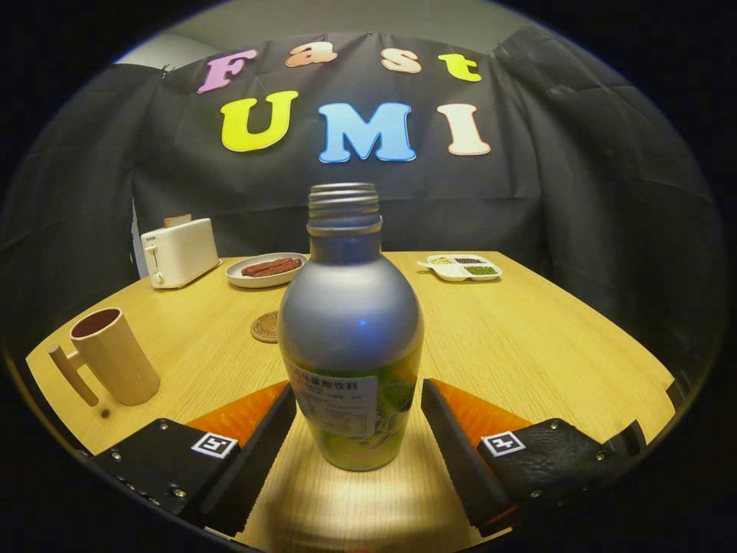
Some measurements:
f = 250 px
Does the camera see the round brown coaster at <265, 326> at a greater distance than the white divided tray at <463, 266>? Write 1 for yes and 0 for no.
0

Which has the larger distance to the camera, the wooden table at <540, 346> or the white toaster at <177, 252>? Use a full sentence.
Of the wooden table at <540, 346> and the white toaster at <177, 252>, the one farther from the camera is the white toaster.

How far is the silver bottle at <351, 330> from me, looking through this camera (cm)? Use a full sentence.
The z-distance from the camera to the silver bottle at <351, 330> is 8.5 centimetres.

